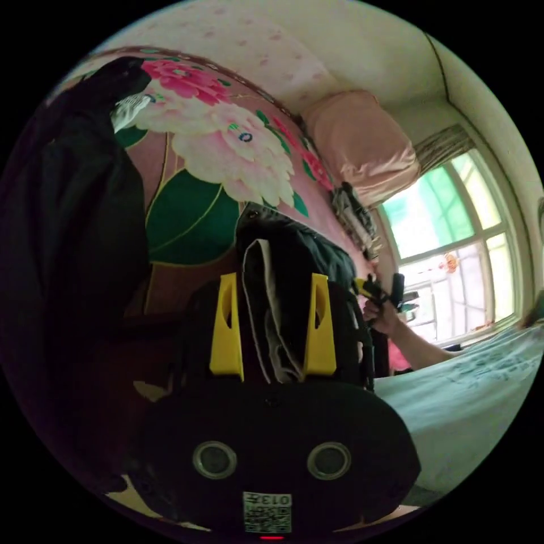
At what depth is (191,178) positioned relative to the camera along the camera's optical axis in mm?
215

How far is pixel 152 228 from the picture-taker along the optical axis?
0.160m

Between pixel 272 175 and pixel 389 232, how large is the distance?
4.962ft

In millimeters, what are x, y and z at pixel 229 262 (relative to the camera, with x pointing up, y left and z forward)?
(23, 68, 237)

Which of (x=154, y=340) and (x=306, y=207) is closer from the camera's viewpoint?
(x=154, y=340)

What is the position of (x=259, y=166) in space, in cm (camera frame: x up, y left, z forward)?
(30.1, 4.0, 37.6)

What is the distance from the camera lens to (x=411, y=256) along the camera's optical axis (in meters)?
1.255

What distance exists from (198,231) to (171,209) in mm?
51

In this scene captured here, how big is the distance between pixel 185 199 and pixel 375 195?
1.564 meters

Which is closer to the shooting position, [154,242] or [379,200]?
[154,242]

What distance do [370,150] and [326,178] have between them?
49.8 centimetres

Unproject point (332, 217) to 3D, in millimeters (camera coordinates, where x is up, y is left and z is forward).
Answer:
(301, -295, 746)

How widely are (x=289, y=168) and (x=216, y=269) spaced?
21.24 inches

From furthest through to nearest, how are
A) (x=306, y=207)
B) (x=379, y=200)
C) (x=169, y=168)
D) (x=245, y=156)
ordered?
(x=379, y=200), (x=306, y=207), (x=245, y=156), (x=169, y=168)

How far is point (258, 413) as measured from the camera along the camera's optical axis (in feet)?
0.136

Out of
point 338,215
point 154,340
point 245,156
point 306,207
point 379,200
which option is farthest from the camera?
point 379,200

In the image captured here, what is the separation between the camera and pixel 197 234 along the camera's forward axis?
8.20 inches

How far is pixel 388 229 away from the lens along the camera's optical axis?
1.344 metres

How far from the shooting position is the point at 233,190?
0.917ft

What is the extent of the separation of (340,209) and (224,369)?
3.021ft

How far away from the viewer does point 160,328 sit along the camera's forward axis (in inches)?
5.74

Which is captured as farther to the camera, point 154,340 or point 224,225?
point 224,225

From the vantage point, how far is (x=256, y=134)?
1.423 ft
